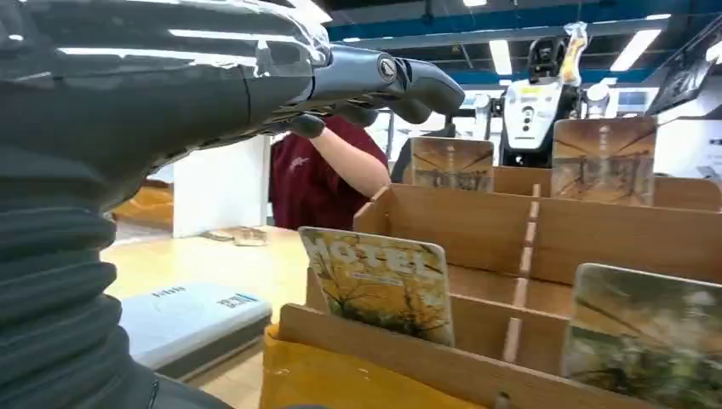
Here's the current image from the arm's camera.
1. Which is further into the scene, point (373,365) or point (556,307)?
point (556,307)
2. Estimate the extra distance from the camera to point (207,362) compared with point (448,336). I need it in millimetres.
About 70 millimetres further away.
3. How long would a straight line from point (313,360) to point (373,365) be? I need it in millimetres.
That's roughly 23 millimetres.
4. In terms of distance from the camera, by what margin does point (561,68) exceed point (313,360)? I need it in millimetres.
By about 792 millimetres.
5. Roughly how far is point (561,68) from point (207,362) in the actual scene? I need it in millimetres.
roughly 1032 millimetres
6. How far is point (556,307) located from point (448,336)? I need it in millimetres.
Roughly 75 millimetres in a straight line.
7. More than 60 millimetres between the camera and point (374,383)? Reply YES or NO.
YES
